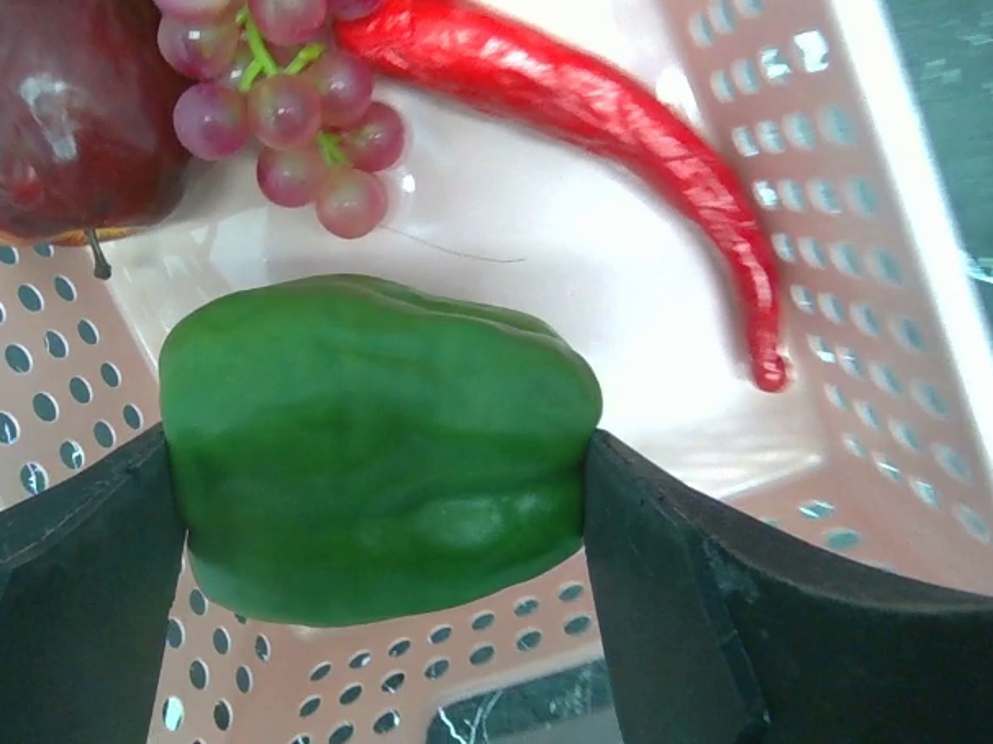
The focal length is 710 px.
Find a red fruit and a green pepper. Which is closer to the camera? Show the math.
Red fruit: at (35, 87), depth ≈ 15.7 cm
Green pepper: at (382, 408), depth ≈ 12.0 cm
Depths: 12.0 < 15.7
Closer to the camera: green pepper
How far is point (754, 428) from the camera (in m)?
0.21
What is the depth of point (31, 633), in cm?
7.6
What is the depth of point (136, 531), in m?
0.11
